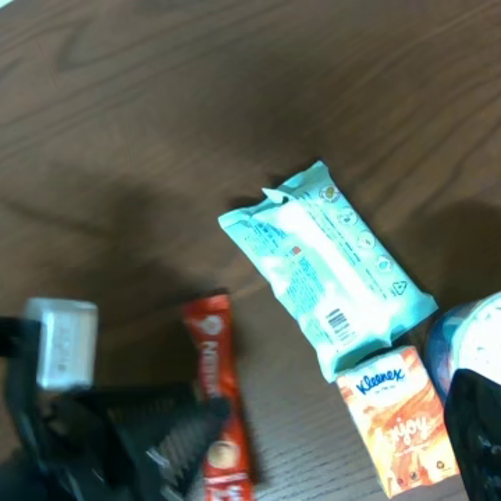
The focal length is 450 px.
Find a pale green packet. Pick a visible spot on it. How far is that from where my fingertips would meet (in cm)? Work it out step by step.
Where the fingertips would meet: at (209, 414), depth ≈ 9.5 cm
Pale green packet: at (351, 298), depth ≈ 29.2 cm
Ahead = object depth - fingertip depth = 29.2 - 9.5 = 19.7 cm
Right of the fingertips ≈ 9.2 cm
Down from the fingertips ≈ -0.3 cm
Straight-line distance = √(ahead² + right² + down²) = √(19.7² + 9.2² + (-0.3)²) = 21.7 cm
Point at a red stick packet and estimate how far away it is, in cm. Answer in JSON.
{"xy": [206, 319], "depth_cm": 33.0}
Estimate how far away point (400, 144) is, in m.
0.32
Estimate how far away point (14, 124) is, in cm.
40.7
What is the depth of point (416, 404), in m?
0.27
